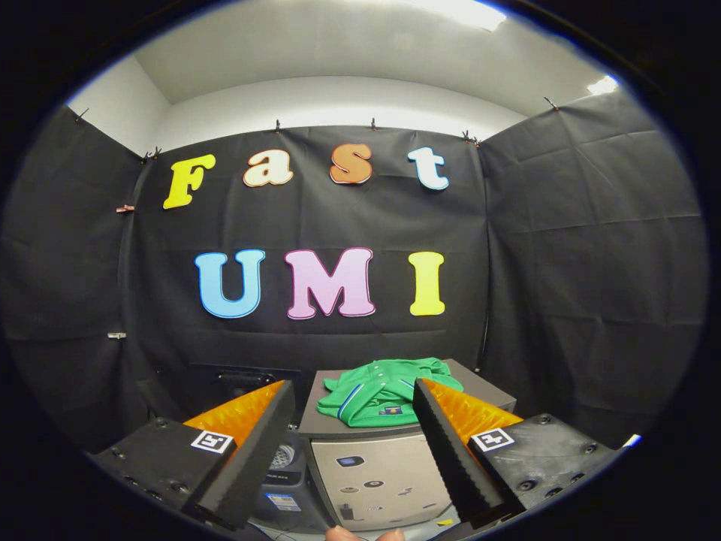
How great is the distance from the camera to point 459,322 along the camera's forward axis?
1032mm

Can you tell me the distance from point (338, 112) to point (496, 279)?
4.246ft

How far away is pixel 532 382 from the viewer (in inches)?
28.78

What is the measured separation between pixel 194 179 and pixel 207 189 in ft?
0.43

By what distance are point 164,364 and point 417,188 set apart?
1.55 m

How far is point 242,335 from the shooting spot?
2.926 feet

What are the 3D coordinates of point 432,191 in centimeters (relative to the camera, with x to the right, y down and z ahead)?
(34.1, -42.6, 107.2)

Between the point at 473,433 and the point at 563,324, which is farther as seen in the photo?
the point at 563,324

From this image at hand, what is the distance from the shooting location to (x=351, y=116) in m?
1.10

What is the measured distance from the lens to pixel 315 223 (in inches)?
39.31

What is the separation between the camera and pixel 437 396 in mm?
113

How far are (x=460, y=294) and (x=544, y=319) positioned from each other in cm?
40.9

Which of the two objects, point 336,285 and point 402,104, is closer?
point 336,285

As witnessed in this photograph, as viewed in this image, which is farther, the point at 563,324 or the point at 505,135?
the point at 505,135

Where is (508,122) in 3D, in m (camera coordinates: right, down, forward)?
(1.059, -1.226, 1.194)

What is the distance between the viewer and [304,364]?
91.2cm

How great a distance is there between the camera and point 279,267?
95.4cm
